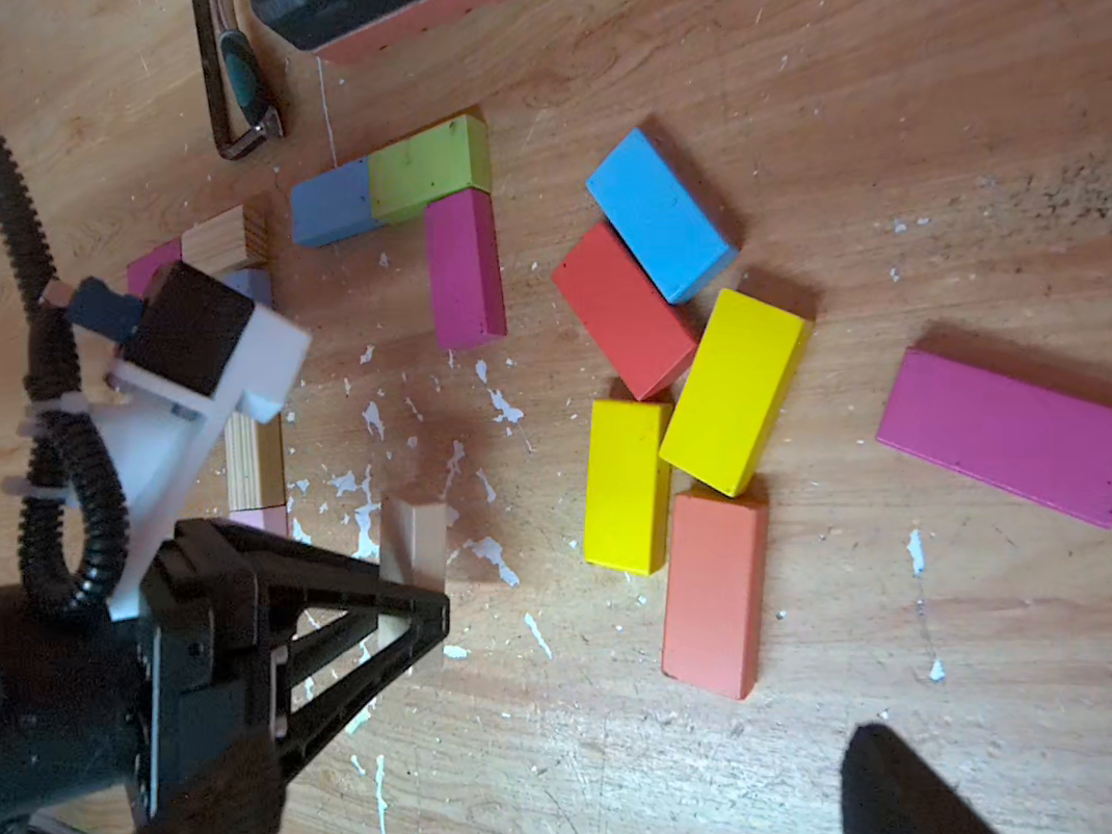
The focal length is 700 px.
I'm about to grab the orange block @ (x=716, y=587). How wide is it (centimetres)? 3.2 cm
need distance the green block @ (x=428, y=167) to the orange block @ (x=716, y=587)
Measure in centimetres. 20.4 cm
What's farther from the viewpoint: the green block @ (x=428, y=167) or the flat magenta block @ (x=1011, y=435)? The green block
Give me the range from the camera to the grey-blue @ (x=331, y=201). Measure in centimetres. 34.7 cm
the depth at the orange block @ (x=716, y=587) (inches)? 9.4 in
